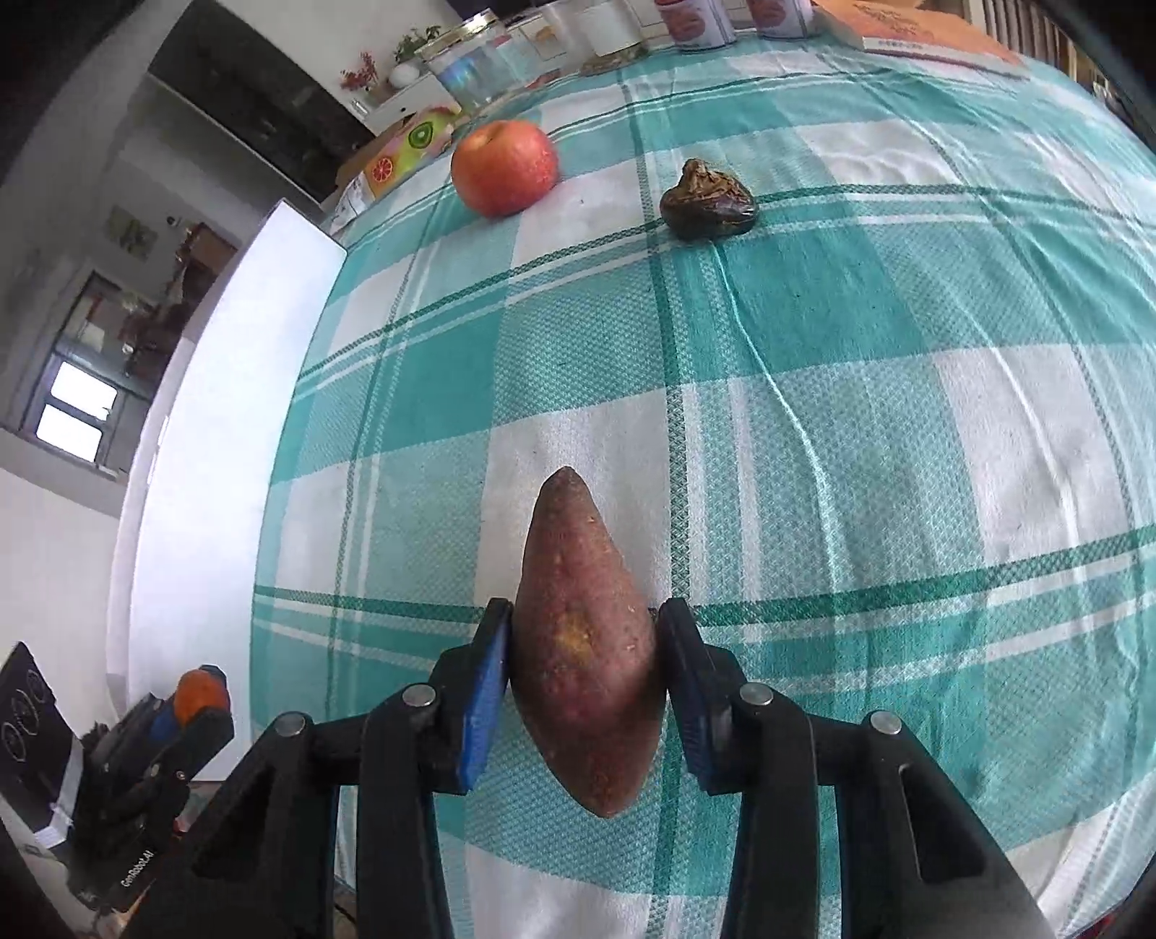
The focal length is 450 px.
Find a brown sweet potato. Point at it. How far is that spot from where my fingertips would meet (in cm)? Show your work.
Where the fingertips would meet: at (589, 619), depth ~ 12.9 cm
Brown sweet potato: at (586, 672), depth ~ 9.2 cm
Forward = object depth - fingertip depth = 9.2 - 12.9 = -3.7 cm
Right of the fingertips ~ -0.1 cm
Down from the fingertips ~ 0.2 cm
Distance = sqrt(forward**2 + right**2 + down**2) = sqrt((-3.7)**2 + (-0.1)**2 + 0.2**2) = 3.7 cm
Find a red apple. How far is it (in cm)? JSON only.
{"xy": [504, 168], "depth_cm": 20.3}
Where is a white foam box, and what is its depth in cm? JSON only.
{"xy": [217, 405], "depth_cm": 23.8}
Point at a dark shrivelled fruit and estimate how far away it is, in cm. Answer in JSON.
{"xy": [709, 201], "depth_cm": 14.3}
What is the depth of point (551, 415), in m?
0.174
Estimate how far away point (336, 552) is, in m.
0.215
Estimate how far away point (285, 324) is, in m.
0.296
